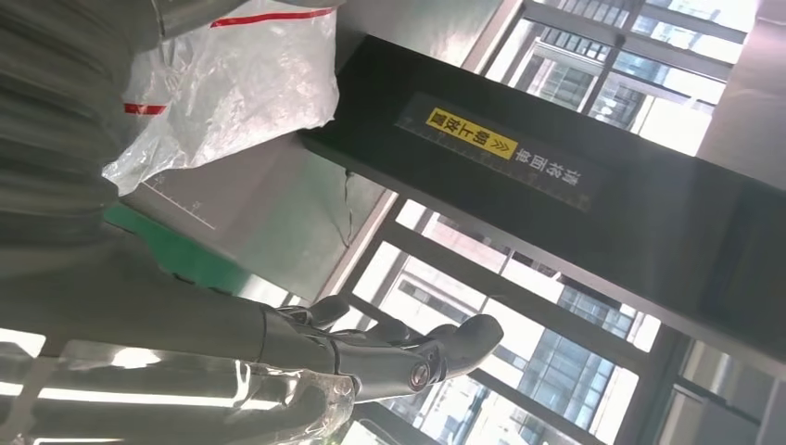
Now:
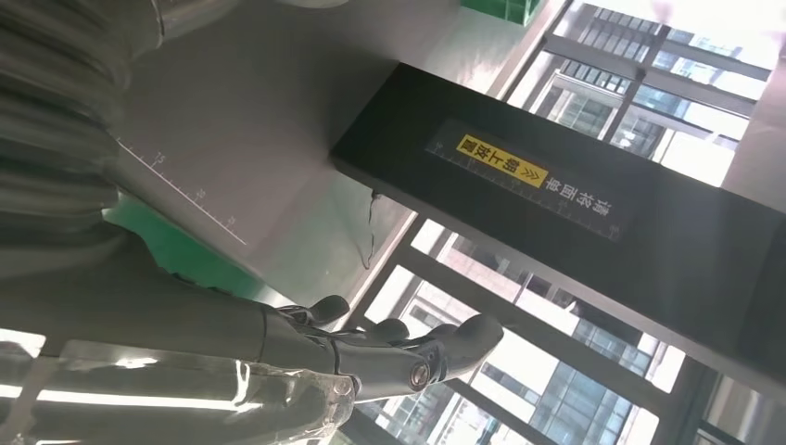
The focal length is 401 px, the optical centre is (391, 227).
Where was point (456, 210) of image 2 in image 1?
[431, 188]
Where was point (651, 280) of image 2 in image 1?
[619, 248]
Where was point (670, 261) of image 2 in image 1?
[638, 229]
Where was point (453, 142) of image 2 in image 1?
[423, 116]
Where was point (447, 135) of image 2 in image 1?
[416, 109]
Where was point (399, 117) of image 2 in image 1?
[367, 92]
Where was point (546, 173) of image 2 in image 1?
[516, 144]
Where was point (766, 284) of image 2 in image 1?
[727, 246]
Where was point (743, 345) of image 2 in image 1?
[705, 306]
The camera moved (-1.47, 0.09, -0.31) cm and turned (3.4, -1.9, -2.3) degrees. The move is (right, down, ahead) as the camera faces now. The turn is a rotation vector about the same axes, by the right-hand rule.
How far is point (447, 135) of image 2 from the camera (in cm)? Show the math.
Same point in image 1: (416, 109)
Lens distortion: small
With the camera's turn undone = (416, 109) rotated by (-3.4, 1.9, 2.3) degrees = (433, 135)
Parallax in x = 433 - 447 = -14 px
Pixels from centre = 433 - 391 = 42 px
Depth = (focal length * move right - pixels from centre * move ahead) / parallax = (401 * (-1.47) - 42 * (-0.31)) / (-14) = (-589.47 - (-13.02)) / (-14) = -576.45 / (-14) = 41.2 cm
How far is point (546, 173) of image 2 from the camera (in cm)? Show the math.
Same point in image 1: (516, 144)
Lens distortion: small
With the camera's turn undone = (516, 144) rotated by (-3.4, 1.9, 2.3) degrees = (532, 173)
Parallax in x = 532 - 546 = -14 px
Pixels from centre = 532 - 391 = 141 px
Depth = (focal length * move right - pixels from centre * move ahead) / parallax = (401 * (-1.47) - 141 * (-0.31)) / (-14) = (-589.47 - (-43.71)) / (-14) = -545.76 / (-14) = 39.0 cm
